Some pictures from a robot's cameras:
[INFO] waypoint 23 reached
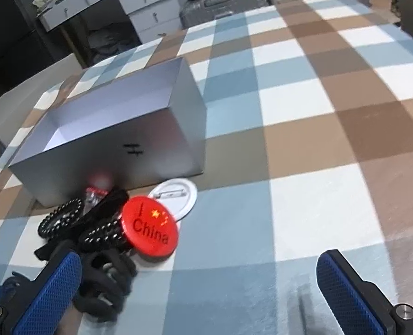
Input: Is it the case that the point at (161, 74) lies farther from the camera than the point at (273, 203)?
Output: Yes.
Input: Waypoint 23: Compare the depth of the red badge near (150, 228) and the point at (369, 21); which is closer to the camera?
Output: The red badge near (150, 228).
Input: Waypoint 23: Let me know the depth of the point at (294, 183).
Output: Approximately 18.0 cm.
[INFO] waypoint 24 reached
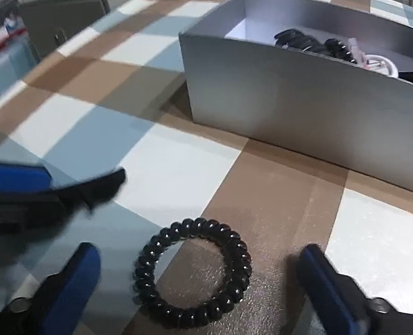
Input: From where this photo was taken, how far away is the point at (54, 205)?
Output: Approximately 11.7 cm.
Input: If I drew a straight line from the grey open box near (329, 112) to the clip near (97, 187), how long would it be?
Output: Approximately 12.3 cm.
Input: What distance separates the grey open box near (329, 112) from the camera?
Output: Approximately 12.7 cm.
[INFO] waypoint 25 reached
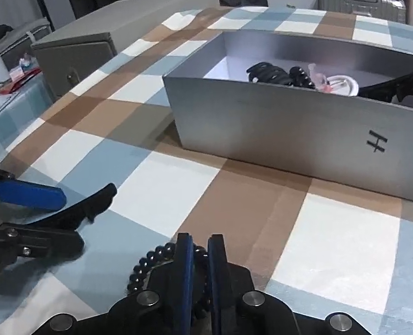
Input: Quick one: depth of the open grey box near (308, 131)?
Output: Approximately 15.3 cm.
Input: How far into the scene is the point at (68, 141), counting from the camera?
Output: Approximately 26.6 cm.
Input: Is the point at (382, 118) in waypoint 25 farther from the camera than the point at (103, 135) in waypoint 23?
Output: No.
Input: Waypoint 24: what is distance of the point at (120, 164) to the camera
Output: Approximately 16.5 cm.
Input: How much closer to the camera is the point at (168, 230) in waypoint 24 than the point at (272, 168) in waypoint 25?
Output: 6.0 cm.
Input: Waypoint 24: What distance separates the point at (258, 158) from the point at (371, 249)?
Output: Approximately 7.9 cm.
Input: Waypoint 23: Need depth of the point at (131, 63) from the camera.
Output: Approximately 51.4 cm.
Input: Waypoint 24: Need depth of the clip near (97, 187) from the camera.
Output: Approximately 13.7 cm.
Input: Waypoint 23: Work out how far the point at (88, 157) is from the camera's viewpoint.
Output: Approximately 20.9 cm.
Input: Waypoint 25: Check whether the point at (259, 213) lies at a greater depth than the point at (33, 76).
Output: No.
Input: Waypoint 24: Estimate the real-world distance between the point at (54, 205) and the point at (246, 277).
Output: Approximately 9.3 cm.
